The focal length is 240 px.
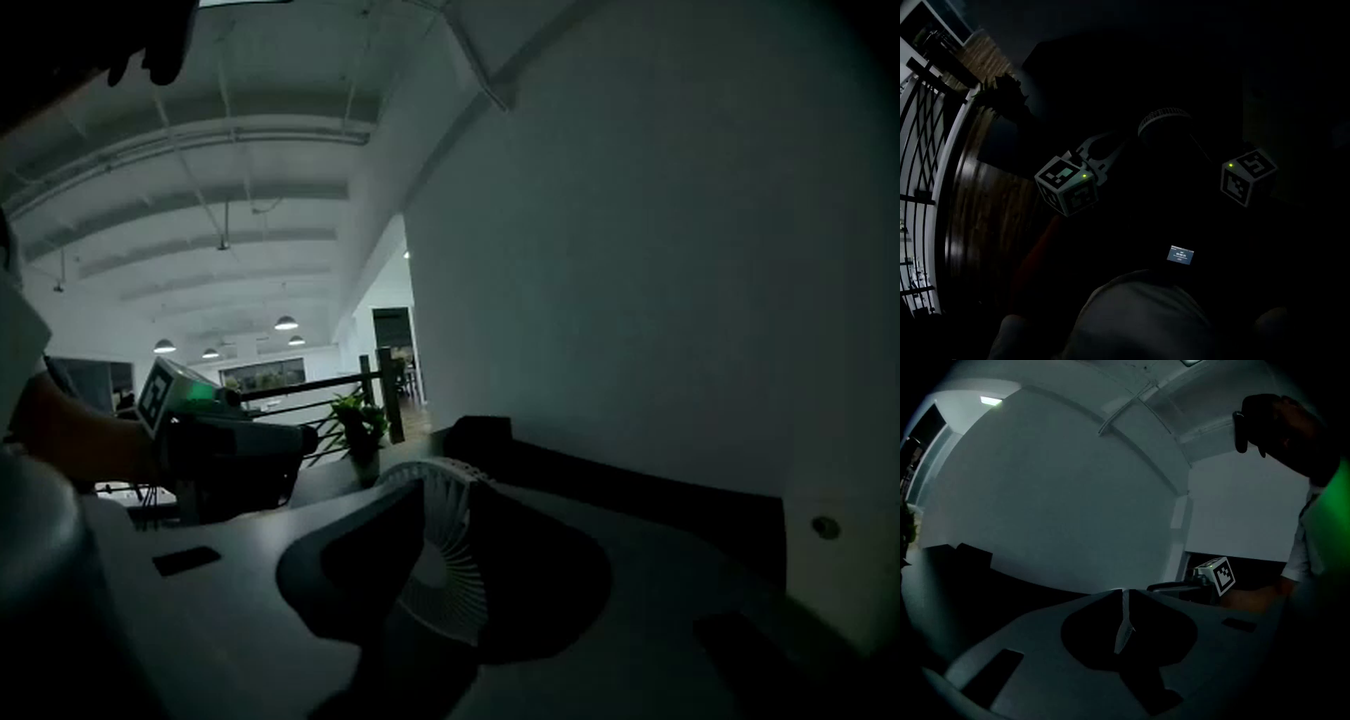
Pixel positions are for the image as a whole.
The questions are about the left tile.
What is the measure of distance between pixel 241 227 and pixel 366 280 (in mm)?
2313

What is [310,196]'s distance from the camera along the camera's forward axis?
257.6 centimetres

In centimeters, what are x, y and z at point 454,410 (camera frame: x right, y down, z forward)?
(2.7, 27.8, 128.5)

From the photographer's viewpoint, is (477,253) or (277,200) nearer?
(477,253)

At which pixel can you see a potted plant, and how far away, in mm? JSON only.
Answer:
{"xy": [353, 426], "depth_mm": 696}

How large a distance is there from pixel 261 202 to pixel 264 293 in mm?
2216

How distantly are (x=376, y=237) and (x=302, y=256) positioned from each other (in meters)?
2.951

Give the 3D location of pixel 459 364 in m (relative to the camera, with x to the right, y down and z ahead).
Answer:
(0.048, 0.024, 1.186)

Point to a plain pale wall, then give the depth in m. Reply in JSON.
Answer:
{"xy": [648, 272], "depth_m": 0.444}

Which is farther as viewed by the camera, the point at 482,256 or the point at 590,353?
the point at 482,256

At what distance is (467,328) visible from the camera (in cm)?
108.6

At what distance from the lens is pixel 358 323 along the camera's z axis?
14.853 ft

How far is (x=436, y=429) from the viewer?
1528 mm

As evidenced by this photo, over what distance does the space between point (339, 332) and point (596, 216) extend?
4.938 m

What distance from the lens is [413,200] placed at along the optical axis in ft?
4.432

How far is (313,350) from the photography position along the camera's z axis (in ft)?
15.433

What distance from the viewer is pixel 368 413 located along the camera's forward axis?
73.3cm

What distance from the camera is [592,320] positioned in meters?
0.588

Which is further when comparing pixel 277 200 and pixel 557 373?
pixel 277 200
